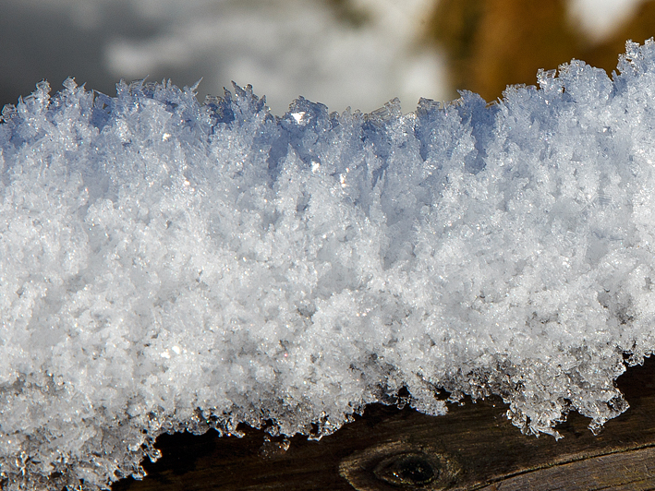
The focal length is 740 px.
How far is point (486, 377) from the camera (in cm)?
15.9
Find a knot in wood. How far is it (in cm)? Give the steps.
Position in the image: (402, 473)
Edges: (340, 467), (458, 476)
Size in pixels = √((458 − 340)² + (476 − 467)²) = 118 px
Real size ≈ 2.5 cm
Depth = focal length × real size ÷ size in pixels = 740 × 2.5 ÷ 118 = 15.7 cm
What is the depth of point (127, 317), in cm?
14.4
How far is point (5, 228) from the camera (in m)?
0.144
